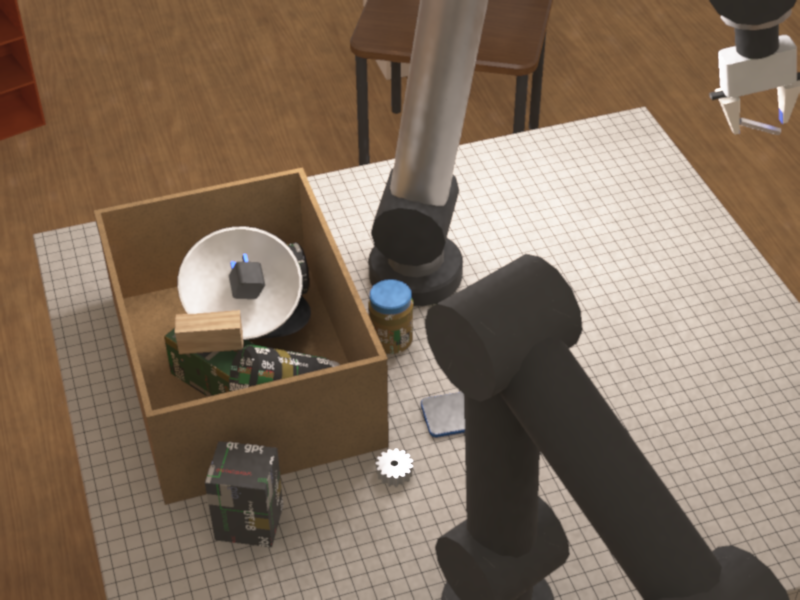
| the block at pixel (209, 332) distance from lens (centimetres) | 172 |
| deeper of the jar at pixel (392, 315) and the box at pixel (244, 494) | jar |
| estimated depth of the bowl at pixel (214, 283) (centimetres) | 184 |
| true distance the box at pixel (244, 494) to the jar at pixel (392, 315) (centimetres) | 37 |
| measured distance the bowl at pixel (214, 283) to the block at pixel (209, 332) (centimetres) | 14 |
| sensor-to-point (778, 138) distance (centimetres) | 360 |
| range to point (787, 24) (centimetres) | 400 |
